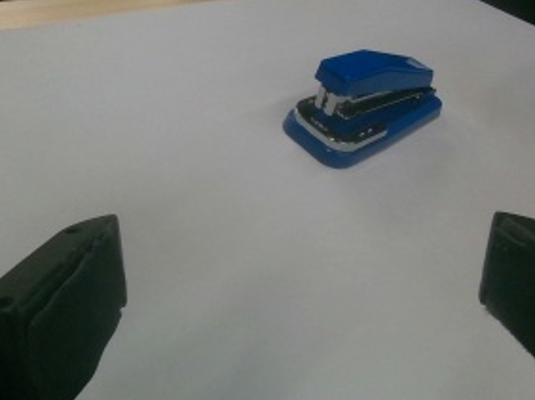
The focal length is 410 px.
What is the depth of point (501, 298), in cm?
8.5
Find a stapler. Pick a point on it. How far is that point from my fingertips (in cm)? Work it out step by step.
Where the fingertips would meet: pixel (297, 234), depth ≈ 11.4 cm
Stapler: pixel (374, 101), depth ≈ 27.5 cm
Ahead = object depth − fingertip depth = 27.5 − 11.4 = 16.1 cm
Right of the fingertips ≈ 6.6 cm
Down from the fingertips ≈ -7.8 cm
Total distance = √(ahead² + right² + down²) = √(16.1² + 6.6² + (-7.8)²) = 19.1 cm
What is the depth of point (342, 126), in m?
0.265
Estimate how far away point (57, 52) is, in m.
0.302
